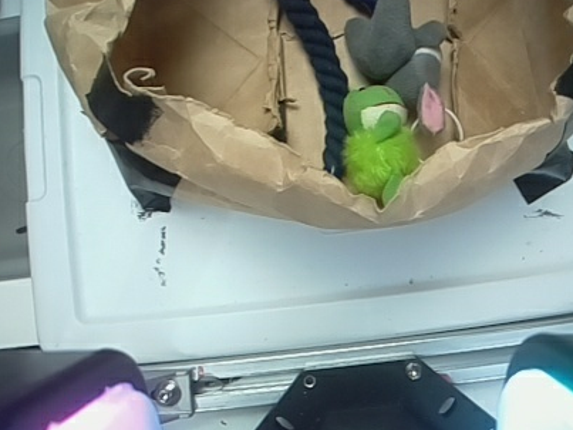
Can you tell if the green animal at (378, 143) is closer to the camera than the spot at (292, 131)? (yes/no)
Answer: yes
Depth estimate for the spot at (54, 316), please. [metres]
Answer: 0.29 metres
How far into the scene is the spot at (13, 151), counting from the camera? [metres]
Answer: 0.38 metres
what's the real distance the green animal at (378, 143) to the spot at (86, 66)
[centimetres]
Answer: 14 centimetres
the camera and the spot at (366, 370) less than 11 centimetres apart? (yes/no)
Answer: no
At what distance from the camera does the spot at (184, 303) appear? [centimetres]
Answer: 29 centimetres
